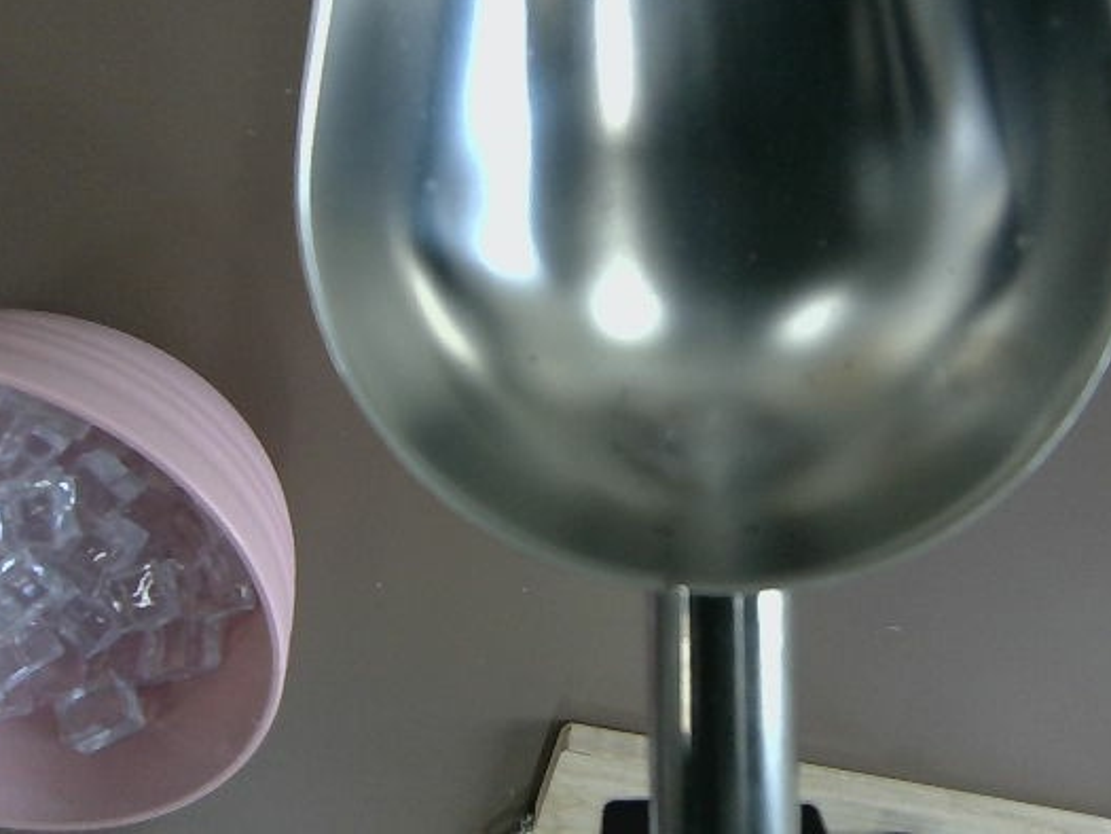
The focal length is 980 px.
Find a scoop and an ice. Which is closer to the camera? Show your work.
Scoop: at (724, 168), depth ≈ 12.6 cm
Ice: at (100, 712), depth ≈ 37.5 cm
Comparison: 12.6 < 37.5
Closer: scoop
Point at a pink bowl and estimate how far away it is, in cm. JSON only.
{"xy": [11, 771], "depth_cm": 37.1}
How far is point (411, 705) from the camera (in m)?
0.460
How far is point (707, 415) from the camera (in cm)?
11.9
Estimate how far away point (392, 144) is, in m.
0.120
